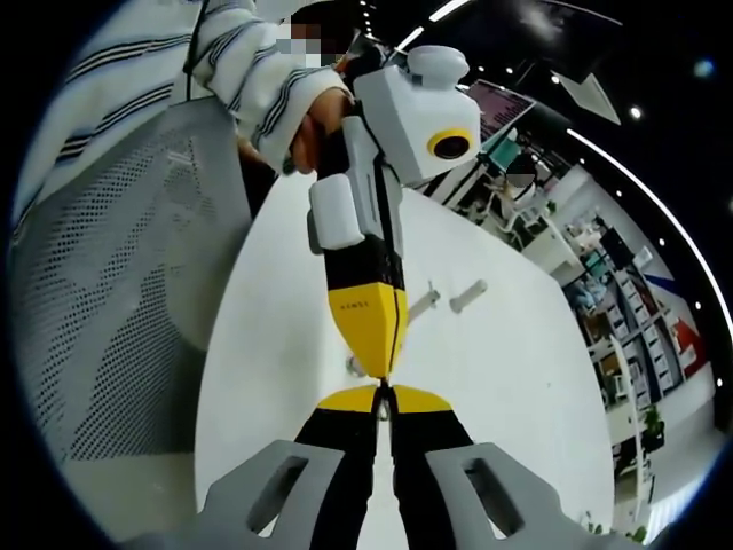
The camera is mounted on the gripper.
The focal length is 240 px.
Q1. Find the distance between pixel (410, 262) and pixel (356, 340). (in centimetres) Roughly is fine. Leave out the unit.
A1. 29

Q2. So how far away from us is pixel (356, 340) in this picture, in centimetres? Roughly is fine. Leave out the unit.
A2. 11

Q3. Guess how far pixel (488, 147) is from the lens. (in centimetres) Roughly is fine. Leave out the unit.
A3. 157

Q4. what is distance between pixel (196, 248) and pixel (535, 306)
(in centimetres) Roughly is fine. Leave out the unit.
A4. 74

